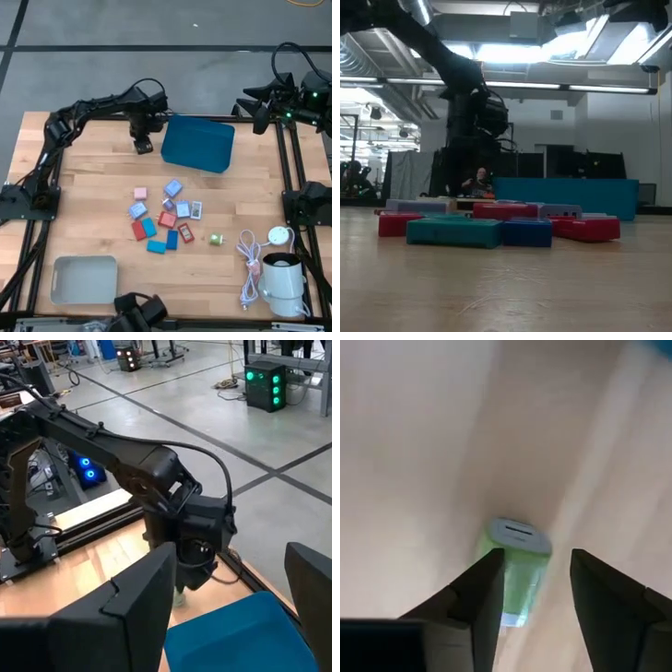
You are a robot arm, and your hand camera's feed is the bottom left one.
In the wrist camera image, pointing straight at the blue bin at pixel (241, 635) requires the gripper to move down.
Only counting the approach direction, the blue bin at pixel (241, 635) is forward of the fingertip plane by 29.4 centimetres.
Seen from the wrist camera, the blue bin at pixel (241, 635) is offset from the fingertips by 4.7 centimetres to the right.
